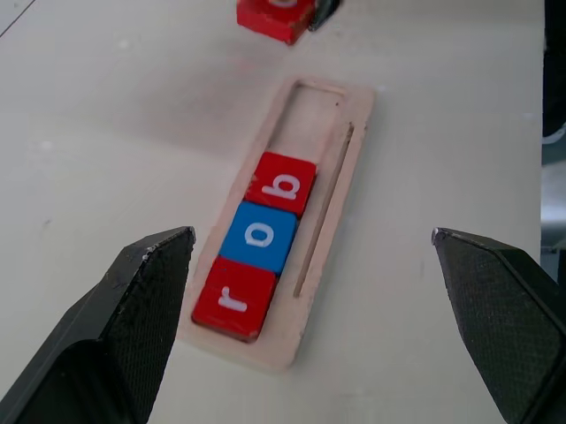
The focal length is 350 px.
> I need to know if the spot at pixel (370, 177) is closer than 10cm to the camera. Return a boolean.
false
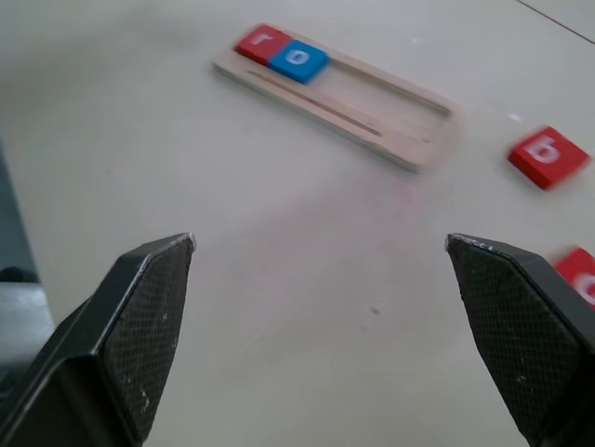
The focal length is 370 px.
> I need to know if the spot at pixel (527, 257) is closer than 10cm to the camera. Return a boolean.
true
